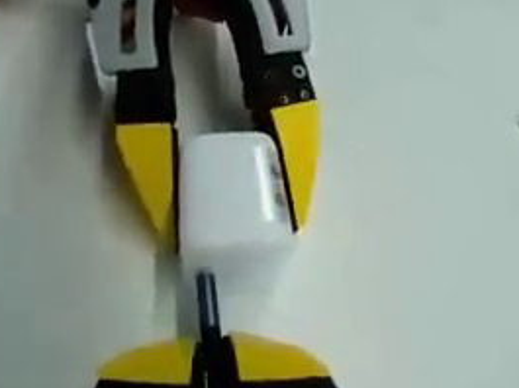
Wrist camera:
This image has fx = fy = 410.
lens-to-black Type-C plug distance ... 13.0cm
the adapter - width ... 3.6cm
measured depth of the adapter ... 13.6cm
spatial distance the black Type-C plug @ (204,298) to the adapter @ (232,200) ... 3.4cm
